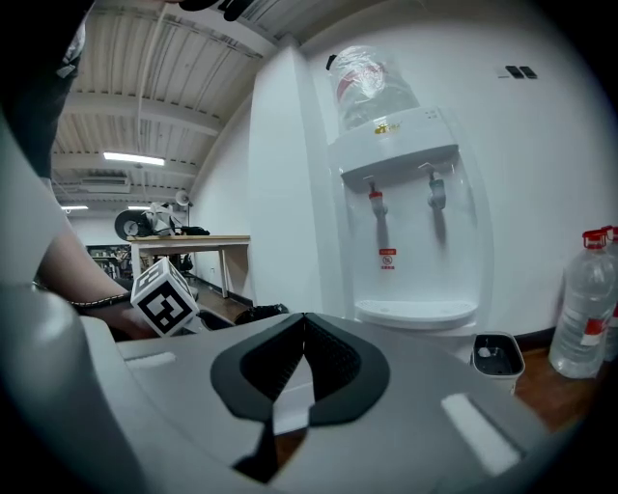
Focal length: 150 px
1. From the camera, how far is pixel (305, 217)? A rough figure will do. Tell me briefly.
The photo places pixel (305, 217) at a depth of 60 cm.
2. Quick check: how far is pixel (205, 256) from pixel (305, 217)? A rough figure will do. Use a full sentence.
The segment joining pixel (205, 256) and pixel (305, 217) has a length of 282 cm.
3. Is the camera closer to pixel (412, 129) than to pixel (205, 256)?
Yes
